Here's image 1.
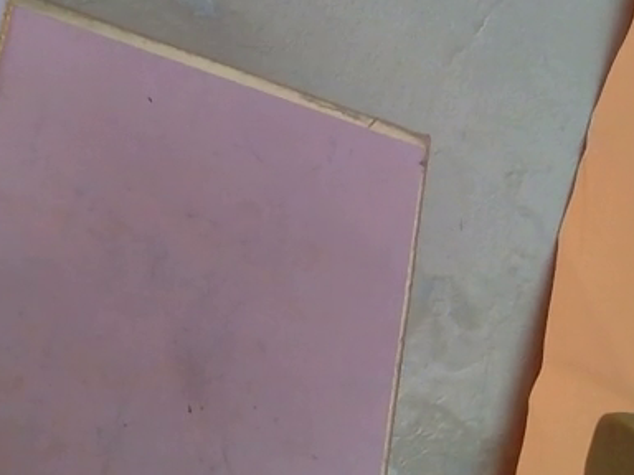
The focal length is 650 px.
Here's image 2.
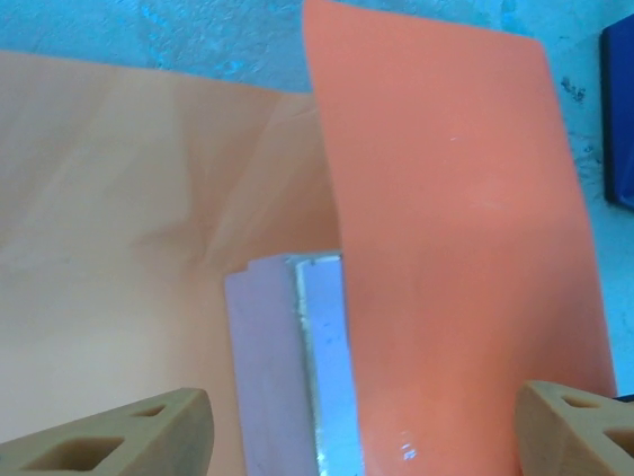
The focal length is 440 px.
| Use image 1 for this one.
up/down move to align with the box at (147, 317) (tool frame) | up by 0.2 centimeters |
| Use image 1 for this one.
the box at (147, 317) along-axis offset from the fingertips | 3.0 centimeters |
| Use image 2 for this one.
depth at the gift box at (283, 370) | 12.7 centimeters |
